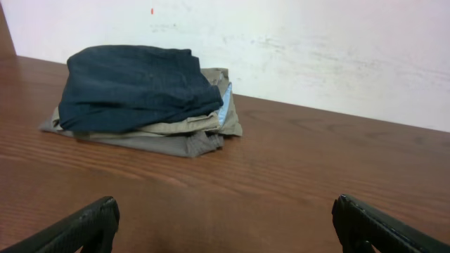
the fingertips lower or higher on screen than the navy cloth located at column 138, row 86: Lower
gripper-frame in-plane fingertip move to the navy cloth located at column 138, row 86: Left: 148 millimetres, down: 35 millimetres
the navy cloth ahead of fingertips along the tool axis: 299 millimetres
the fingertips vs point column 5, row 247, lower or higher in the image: Higher
